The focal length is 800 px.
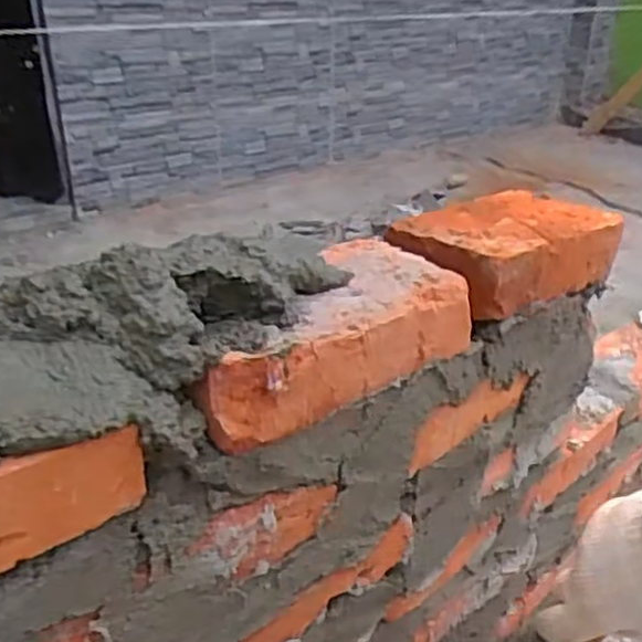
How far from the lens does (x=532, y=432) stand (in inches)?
24.80

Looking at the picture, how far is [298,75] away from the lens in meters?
2.243

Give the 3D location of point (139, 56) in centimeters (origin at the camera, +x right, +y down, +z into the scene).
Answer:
(-37.7, -55.6, 192.8)

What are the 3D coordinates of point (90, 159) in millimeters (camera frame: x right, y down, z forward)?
(-491, -337, 1924)

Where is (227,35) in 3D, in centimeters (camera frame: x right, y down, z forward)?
(-20.4, -65.0, 205.4)

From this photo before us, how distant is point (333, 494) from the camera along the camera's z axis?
462mm

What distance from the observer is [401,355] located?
0.471 m

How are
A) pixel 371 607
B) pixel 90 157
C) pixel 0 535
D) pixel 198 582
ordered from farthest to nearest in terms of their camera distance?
pixel 90 157 > pixel 371 607 > pixel 198 582 > pixel 0 535

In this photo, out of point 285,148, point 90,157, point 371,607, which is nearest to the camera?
point 371,607

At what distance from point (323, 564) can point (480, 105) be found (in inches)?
99.76

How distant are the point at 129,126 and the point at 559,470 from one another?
150.3 cm

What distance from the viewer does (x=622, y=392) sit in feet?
2.717

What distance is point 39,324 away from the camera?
1.185 ft

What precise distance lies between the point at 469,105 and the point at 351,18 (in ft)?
1.973

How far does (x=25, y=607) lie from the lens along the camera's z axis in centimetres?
34.4

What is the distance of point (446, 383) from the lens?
51.4 centimetres

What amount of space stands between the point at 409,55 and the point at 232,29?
0.662 m

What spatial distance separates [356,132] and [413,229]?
75.79 inches

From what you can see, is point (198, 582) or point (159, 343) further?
point (198, 582)

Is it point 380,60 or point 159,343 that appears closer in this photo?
point 159,343

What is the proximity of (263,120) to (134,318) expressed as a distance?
190.8 centimetres

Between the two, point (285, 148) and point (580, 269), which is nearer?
point (580, 269)

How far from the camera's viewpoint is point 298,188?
7.305 ft
